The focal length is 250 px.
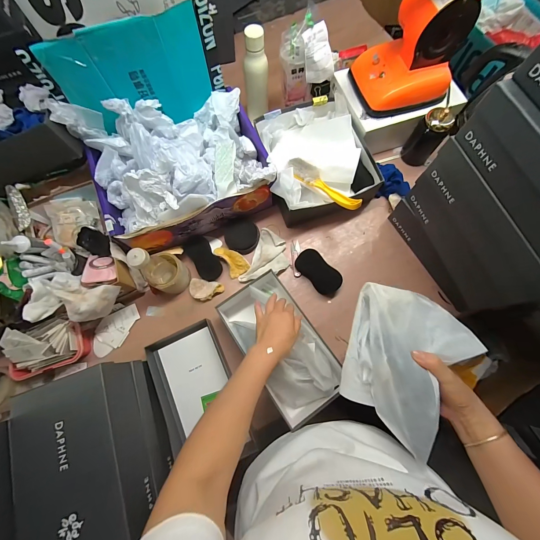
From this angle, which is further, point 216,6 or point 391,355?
point 216,6

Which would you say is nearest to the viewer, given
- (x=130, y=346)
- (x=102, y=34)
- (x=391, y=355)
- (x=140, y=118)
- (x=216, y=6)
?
(x=391, y=355)

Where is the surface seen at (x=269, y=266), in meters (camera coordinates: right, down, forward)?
(-0.003, -0.009, 0.669)

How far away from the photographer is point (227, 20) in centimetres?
78.8

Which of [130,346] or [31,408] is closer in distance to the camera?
[31,408]

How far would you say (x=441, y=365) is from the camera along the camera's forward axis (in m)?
0.35

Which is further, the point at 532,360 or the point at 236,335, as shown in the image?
the point at 532,360

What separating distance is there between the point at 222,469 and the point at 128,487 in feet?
0.69

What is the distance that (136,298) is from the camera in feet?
2.18

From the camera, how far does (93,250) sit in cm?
65.7

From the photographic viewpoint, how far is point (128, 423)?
0.46 m

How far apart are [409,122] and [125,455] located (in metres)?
1.01

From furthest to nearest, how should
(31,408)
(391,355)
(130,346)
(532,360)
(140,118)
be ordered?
(532,360) → (130,346) → (140,118) → (31,408) → (391,355)

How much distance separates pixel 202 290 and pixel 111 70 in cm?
50.8

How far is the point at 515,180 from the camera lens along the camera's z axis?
1.199ft

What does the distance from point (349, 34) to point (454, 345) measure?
1.08m

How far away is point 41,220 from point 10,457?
0.53m

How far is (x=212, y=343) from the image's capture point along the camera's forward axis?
62.6 cm

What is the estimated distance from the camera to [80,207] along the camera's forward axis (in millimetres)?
665

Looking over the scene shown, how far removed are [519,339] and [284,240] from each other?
960 mm

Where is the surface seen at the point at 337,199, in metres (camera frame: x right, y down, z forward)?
(0.159, -0.168, 0.609)

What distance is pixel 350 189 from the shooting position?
72.0 cm

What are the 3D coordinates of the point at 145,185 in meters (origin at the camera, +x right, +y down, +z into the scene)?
(-0.267, -0.181, 0.539)
